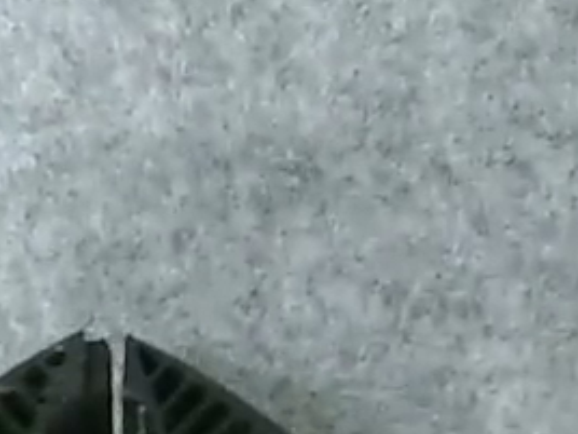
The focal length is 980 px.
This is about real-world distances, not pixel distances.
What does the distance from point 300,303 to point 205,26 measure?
4.0 cm

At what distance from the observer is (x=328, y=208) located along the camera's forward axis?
5.43 inches

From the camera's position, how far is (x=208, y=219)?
0.440ft

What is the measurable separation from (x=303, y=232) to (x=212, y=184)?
0.014m

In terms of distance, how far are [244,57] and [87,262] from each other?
1.39 inches

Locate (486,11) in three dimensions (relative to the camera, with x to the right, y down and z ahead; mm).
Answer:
(27, -28, 141)

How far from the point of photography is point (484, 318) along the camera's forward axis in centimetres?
14.4

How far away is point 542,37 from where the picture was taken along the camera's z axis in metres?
0.143

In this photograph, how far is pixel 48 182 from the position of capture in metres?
0.129

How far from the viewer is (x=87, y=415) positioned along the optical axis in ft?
0.384

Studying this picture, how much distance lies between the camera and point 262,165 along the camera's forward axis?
0.135m

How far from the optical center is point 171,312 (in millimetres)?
134

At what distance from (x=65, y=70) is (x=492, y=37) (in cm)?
5.9

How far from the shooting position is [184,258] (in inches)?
5.27

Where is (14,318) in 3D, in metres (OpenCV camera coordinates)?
(-0.037, 0.014, 0.129)

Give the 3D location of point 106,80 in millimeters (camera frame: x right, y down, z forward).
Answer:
(-24, -18, 130)

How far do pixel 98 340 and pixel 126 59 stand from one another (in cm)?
3.8
